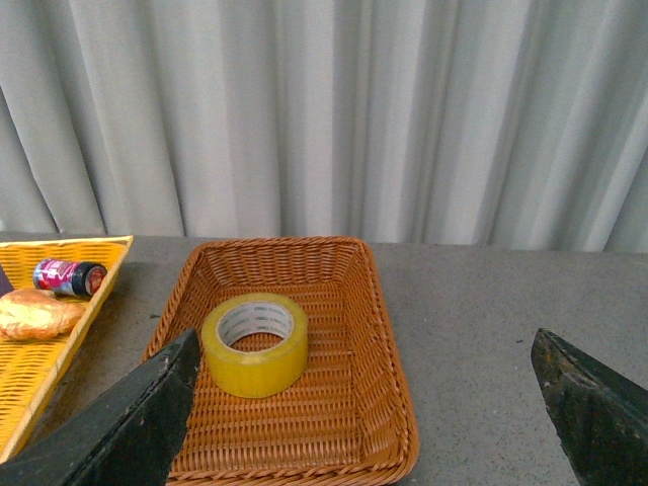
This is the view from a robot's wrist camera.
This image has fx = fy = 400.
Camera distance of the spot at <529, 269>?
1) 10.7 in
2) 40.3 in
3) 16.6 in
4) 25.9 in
4
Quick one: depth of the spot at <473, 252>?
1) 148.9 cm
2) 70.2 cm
2
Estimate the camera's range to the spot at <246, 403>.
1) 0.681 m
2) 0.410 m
2
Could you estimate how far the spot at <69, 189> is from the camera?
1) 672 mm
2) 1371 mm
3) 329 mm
1
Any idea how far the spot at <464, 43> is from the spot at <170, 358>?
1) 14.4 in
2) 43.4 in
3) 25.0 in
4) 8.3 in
3
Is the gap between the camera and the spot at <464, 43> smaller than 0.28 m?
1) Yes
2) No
2
